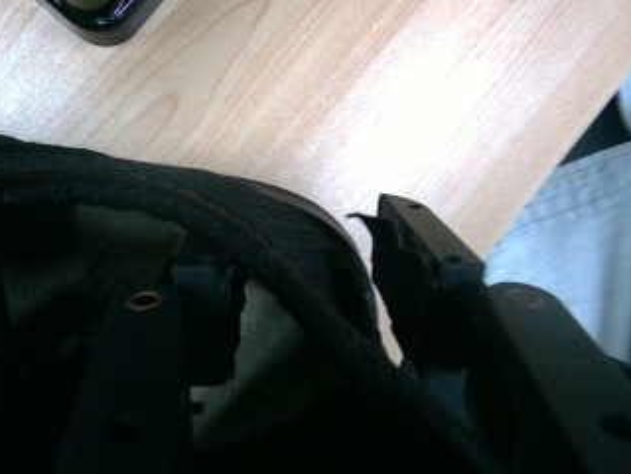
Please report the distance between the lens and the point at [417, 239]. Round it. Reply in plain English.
The point at [417, 239] appears at a camera distance of 9 centimeters.
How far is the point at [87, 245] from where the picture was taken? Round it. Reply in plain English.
The distance between the lens and the point at [87, 245] is 13 centimeters.
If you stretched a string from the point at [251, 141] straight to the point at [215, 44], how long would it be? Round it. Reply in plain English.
A straight line from the point at [251, 141] to the point at [215, 44] would be 3 centimeters long.
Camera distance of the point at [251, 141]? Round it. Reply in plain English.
From the viewpoint of this photo, the point at [251, 141] is 15 centimeters away.
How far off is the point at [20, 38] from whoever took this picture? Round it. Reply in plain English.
The camera is separated from the point at [20, 38] by 13 centimeters.
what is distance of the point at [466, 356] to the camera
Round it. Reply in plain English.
The camera's distance to the point at [466, 356] comes out to 8 centimeters.
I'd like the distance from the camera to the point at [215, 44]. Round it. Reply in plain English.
From the lens, the point at [215, 44] is about 14 centimeters away.
